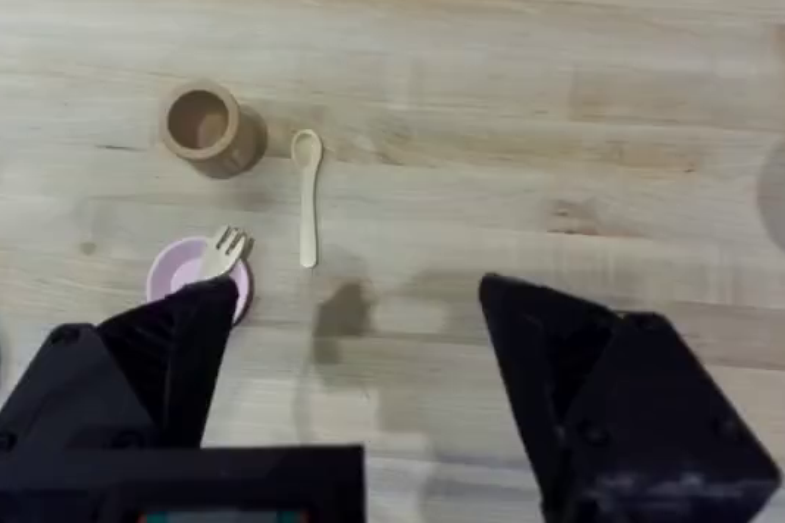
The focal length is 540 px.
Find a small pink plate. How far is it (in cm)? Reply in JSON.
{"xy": [175, 268], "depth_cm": 42.1}
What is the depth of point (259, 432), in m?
0.410
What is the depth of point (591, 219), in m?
0.417
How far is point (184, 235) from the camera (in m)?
0.430
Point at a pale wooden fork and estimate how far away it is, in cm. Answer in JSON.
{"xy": [227, 241], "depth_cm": 41.1}
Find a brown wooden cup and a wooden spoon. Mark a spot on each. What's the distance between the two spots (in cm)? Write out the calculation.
Brown wooden cup: pixel (210, 128), depth: about 42.6 cm
Wooden spoon: pixel (306, 141), depth: about 43.1 cm
Difference in the image plane: about 7.6 cm
Depth difference = 43.1 - 42.6 = 0.5 cm
Straight-line distance = sqrt(difference in the image plane^2 + depth difference^2) = sqrt(7.6^2 + 0.5^2) = 7.6 cm
